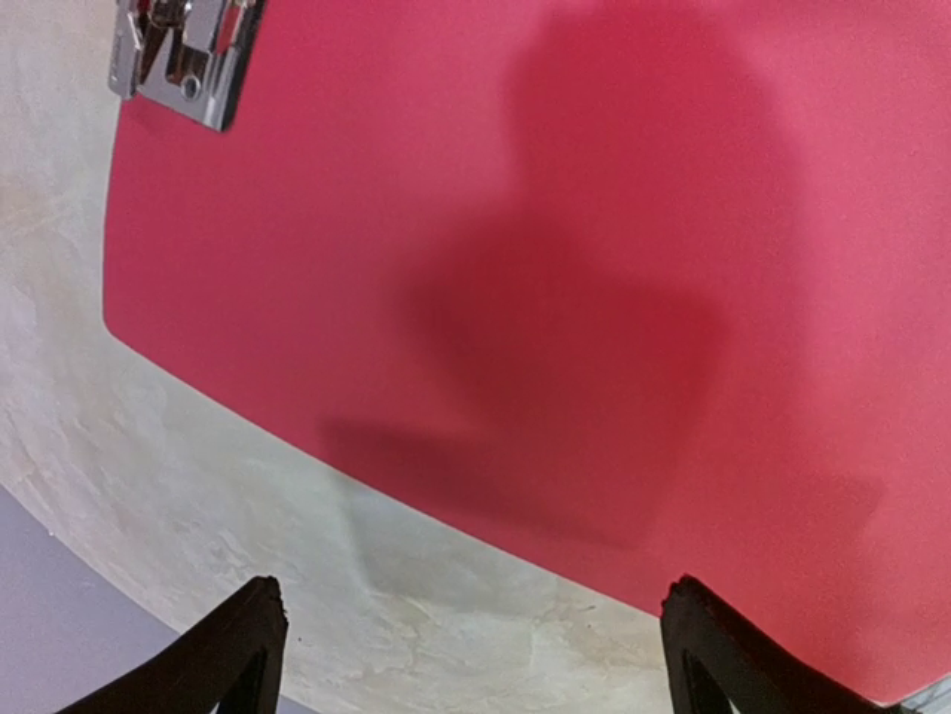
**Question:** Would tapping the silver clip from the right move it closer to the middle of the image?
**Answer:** no

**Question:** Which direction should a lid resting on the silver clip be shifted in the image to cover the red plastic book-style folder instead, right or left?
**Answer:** right

